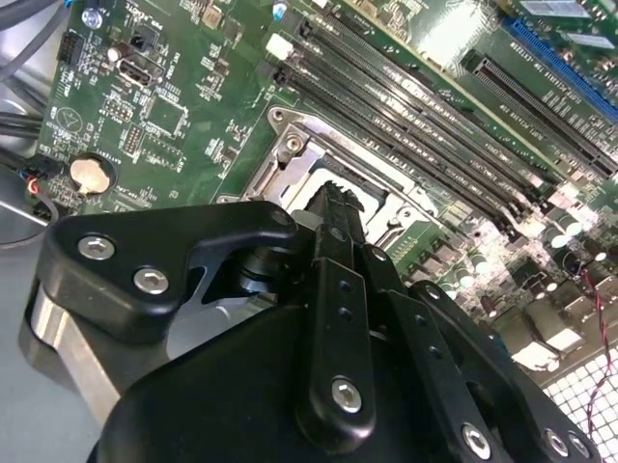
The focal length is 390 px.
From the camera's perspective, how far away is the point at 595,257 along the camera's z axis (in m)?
0.202

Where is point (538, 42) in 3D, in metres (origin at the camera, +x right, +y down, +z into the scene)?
(0.091, -0.074, 0.150)

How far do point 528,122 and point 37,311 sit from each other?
0.637ft

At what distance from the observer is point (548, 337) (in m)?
0.215

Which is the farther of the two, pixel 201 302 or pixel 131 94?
pixel 131 94

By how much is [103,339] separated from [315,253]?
56 mm

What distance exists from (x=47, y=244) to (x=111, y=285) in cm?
1.4

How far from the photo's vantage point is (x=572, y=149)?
0.568 ft

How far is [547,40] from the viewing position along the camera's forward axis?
0.142 metres

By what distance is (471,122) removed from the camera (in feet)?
0.577

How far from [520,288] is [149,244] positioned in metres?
0.215

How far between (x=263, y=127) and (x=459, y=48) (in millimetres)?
93

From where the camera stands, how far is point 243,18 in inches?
6.26

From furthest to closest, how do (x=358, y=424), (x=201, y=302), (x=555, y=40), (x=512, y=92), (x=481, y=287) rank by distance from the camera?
(x=481, y=287) → (x=512, y=92) → (x=555, y=40) → (x=201, y=302) → (x=358, y=424)

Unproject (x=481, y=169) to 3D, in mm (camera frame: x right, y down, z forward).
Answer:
(87, -30, 190)

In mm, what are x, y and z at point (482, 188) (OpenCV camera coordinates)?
(88, -21, 192)

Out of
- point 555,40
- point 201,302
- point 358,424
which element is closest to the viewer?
point 358,424

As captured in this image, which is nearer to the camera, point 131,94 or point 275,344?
point 275,344

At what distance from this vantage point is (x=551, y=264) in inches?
8.64

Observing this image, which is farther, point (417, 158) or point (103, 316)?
point (417, 158)

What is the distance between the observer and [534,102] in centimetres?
16.2

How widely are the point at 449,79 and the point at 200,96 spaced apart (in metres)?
0.111

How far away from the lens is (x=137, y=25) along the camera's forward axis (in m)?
0.162
